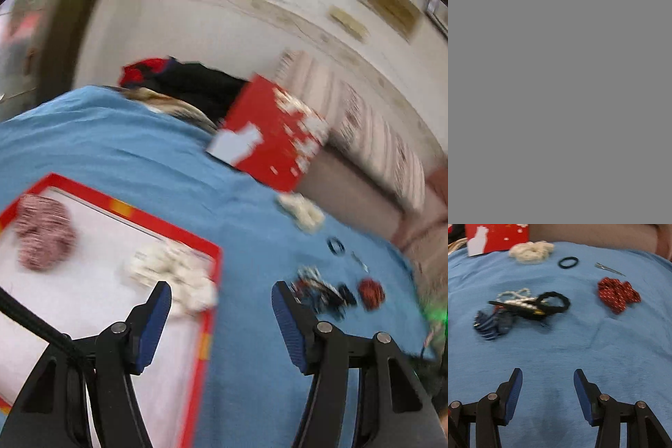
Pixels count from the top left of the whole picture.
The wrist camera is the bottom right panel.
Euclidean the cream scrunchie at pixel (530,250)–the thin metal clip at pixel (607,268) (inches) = 8.1
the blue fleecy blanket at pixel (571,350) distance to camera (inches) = 7.4
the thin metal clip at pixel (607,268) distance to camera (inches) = 11.4
